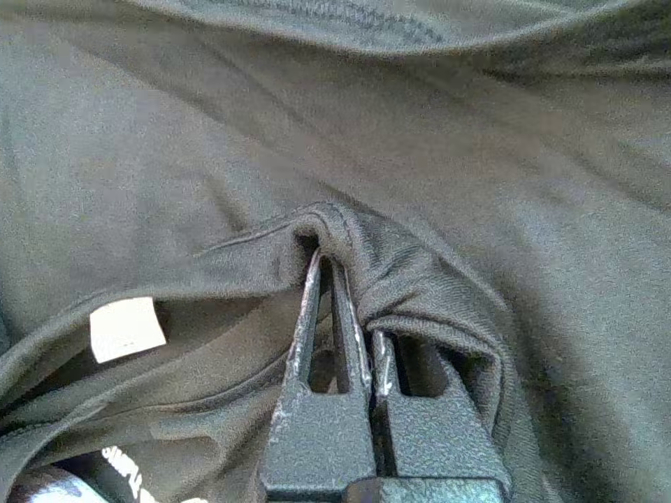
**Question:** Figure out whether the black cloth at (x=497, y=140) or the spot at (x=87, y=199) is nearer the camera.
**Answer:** black cloth at (x=497, y=140)

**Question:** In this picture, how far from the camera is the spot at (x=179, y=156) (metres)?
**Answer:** 0.152

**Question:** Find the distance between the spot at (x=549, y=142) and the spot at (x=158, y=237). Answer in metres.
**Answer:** 0.123

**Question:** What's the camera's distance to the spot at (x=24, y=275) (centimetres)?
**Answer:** 16.0

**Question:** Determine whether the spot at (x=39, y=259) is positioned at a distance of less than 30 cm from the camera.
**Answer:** yes

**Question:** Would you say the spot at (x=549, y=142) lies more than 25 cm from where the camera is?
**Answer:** no

